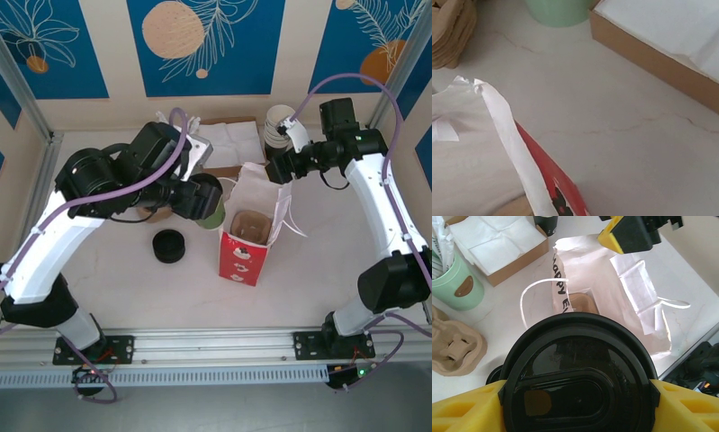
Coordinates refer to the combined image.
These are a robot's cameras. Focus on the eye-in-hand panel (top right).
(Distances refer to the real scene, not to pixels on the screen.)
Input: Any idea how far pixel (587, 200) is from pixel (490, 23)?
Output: ~26.1 cm
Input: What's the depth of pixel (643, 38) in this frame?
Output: ~36.9 cm
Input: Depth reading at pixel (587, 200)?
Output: ~36.4 cm
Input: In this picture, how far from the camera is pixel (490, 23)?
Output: ~46.4 cm
